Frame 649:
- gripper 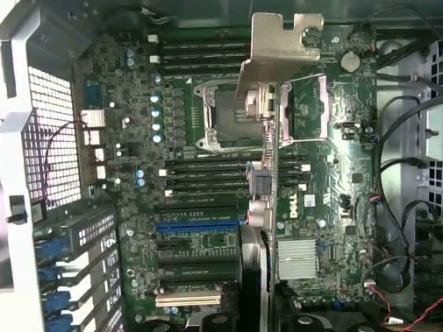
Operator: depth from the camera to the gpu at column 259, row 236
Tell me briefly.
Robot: 14.9 cm, roughly.
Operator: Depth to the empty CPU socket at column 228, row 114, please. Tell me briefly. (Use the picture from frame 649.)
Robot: Depth: 36.8 cm.
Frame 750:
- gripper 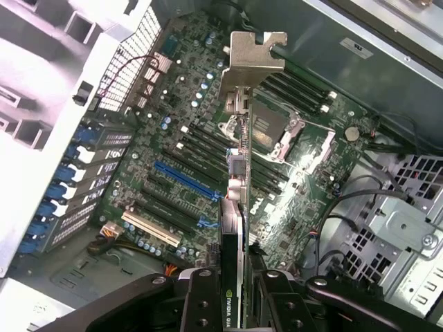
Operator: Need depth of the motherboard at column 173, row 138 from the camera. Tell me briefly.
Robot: Depth: 36.9 cm.
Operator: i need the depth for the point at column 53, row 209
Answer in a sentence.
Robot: The depth is 26.0 cm.
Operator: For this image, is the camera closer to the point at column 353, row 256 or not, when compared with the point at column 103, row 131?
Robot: Nope
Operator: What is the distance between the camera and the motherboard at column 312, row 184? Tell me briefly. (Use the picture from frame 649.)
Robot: Looks like 37.0 cm.
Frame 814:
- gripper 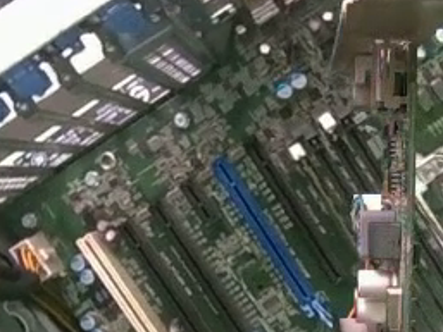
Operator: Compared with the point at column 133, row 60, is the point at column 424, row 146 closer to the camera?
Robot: Nope
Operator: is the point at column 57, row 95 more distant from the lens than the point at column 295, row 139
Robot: Nope
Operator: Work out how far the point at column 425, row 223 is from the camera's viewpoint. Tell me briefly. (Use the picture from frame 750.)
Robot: Estimated at 30.3 cm.
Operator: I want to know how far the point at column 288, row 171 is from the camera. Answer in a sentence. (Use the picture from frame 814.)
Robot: It's 37.1 cm away.
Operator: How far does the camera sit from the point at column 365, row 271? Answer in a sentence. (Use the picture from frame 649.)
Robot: The camera is 37.4 cm from the point at column 365, row 271.
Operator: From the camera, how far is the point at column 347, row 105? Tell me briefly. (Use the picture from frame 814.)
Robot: 36.6 cm.
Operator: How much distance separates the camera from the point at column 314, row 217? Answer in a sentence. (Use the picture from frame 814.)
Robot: Its depth is about 36.8 cm.
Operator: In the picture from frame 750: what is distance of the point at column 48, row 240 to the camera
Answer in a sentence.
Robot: It's about 27.2 cm away.
